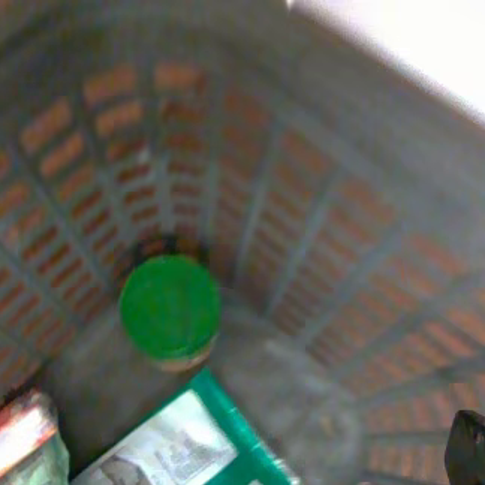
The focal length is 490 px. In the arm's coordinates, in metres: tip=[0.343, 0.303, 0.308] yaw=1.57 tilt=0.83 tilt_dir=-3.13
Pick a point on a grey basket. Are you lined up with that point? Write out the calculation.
Grey basket: at (446, 289)
Going straight down, the gripper lands at: (214, 454)
Offset right in the picture ≈ 0.108 m
Offset up in the picture ≈ 0.070 m
Picture right, in the arm's axes = (cos(yaw), sin(yaw)) = (cos(1.57), sin(1.57)) = (0.001, 1.000)
Picture up, in the arm's axes = (-sin(yaw), cos(yaw)) = (-1.000, 0.001)
Move = offset right × picture right + offset up × picture up = 0.108 × (0.001, 1.000) + 0.070 × (-1.000, 0.001) = (-0.070, 0.108) m
New position = tip + move = (0.343, 0.303) + (-0.070, 0.108) = (0.273, 0.411) m
Length of the move = √((-0.070)² + 0.108²) = 0.129 m
Lined up (within 0.02 m)? 0.129 ≥ 0.02, so no
